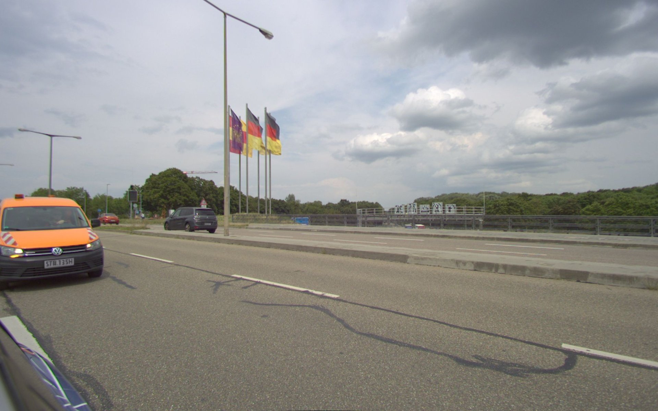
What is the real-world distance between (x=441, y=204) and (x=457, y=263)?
143ft

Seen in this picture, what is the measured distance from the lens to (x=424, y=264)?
27.0ft

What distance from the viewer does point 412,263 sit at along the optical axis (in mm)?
8466

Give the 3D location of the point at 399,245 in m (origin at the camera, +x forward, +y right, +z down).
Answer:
(15.37, 3.42, 1.79)

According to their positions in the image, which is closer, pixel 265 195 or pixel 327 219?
pixel 327 219

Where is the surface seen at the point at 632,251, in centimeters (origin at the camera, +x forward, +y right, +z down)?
(1294, 1166, 174)

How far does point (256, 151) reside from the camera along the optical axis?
2342 inches

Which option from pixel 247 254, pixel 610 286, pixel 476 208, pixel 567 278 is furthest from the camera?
pixel 476 208

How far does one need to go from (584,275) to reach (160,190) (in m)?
80.4

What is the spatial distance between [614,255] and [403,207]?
38.9m

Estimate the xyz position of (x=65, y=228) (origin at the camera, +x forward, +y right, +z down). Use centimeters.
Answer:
(943, -712, 66)

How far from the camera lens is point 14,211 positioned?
27.5 feet

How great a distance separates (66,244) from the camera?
25.5 ft

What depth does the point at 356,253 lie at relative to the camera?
9619 millimetres

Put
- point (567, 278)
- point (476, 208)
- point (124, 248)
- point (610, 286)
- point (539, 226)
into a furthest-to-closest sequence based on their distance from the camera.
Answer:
point (476, 208)
point (539, 226)
point (124, 248)
point (567, 278)
point (610, 286)

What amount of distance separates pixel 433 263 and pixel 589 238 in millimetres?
14101

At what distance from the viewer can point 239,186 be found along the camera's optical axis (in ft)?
215

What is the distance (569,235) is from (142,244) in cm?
2301

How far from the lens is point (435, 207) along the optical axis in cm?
4917

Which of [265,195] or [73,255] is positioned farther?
[265,195]

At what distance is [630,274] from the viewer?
235 inches

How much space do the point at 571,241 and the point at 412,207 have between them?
33.8 metres

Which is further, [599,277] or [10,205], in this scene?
[10,205]
